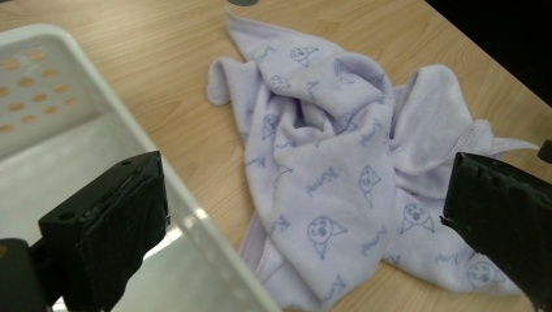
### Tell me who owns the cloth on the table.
I can't tell who owns the cloth from this photo.

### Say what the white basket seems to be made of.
The white basket seems to be made of plastic.

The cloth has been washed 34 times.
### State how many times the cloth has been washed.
The cloth has been washed 34 times.

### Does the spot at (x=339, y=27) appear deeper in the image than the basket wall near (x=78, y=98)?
Yep.

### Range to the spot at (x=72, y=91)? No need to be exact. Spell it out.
Twenty-one centimetres.

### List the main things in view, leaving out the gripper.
Printed cloth, white basket, wooden-looking table

